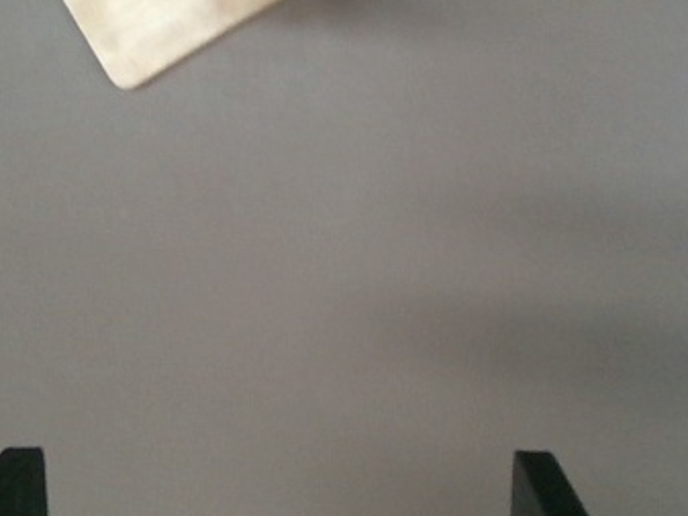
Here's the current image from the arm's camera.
> does the surface at x=137, y=149 sit further than 30 cm away from the lens
(Y/N)
Y
> does the surface at x=425, y=370 sit further than 100 cm away from the lens
(Y/N)
N
> does the surface at x=295, y=510 sit further than 30 cm away from the lens
(Y/N)
Y
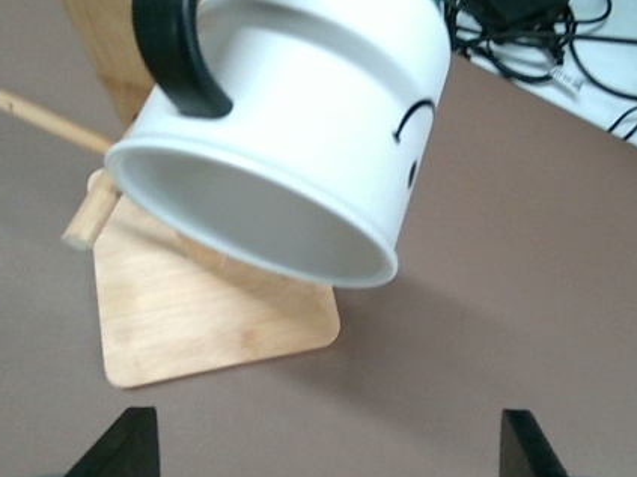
> does the cup at x=286, y=125 sit further than 8.3 cm away from the lens
(Y/N)
Y
> does the surface at x=553, y=276 sit further than 19 cm away from the lens
(Y/N)
Y
> does the surface at x=33, y=194 sit further than 30 cm away from the lens
(Y/N)
Y
